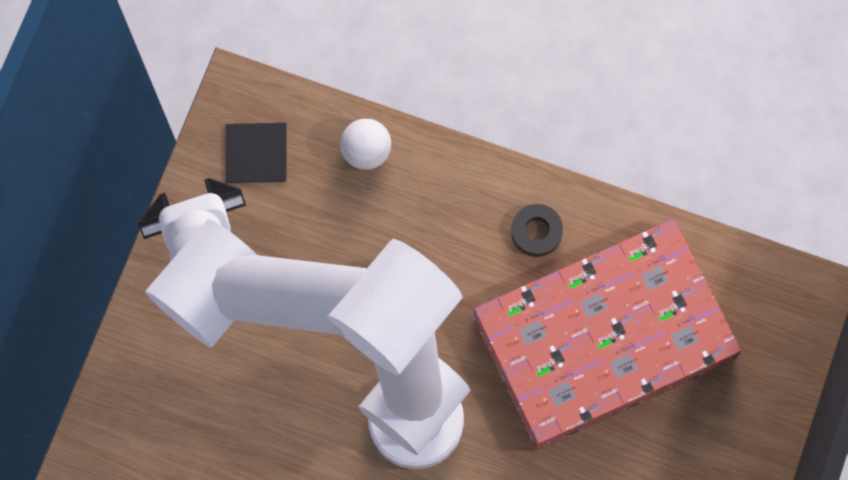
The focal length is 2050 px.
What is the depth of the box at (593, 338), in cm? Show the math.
Real size ≈ 28.9 cm
Endpoints: (503, 380), (708, 286)
Size in the image = √((708 − 503)² + (380 − 286)²) = 226 px
Distance from the camera = focal length × real size / size in the image = 2050 × 28.9 / 226 = 262.1 cm
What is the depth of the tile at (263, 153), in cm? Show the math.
Real size ≈ 7.9 cm
Endpoints: (225, 153), (285, 153)
Size in the image = 285 − 225 = 60 px
Distance from the camera = focal length × real size / size in the image = 2050 × 7.9 / 60 = 269.9 cm
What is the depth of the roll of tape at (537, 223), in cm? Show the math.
Real size ≈ 6.9 cm
Endpoints: (537, 204), (537, 256)
Size in the image = 256 − 204 = 52 px
Distance from the camera = focal length × real size / size in the image = 2050 × 6.9 / 52 = 272.0 cm
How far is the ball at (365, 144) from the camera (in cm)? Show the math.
Real size ≈ 6.5 cm
Endpoints: (365, 119), (365, 169)
Size in the image = 169 − 119 = 50 px
Distance from the camera = focal length × real size / size in the image = 2050 × 6.5 / 50 = 266.5 cm
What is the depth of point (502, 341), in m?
2.586
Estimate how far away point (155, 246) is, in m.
2.682
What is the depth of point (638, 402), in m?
2.604
